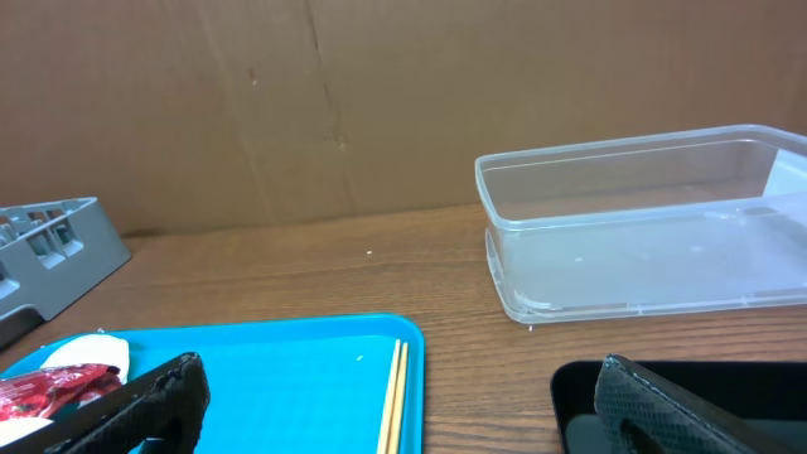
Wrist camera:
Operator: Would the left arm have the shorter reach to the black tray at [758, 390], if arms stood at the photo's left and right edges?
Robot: No
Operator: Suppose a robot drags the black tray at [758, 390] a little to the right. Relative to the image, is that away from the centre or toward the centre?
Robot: Away from the centre
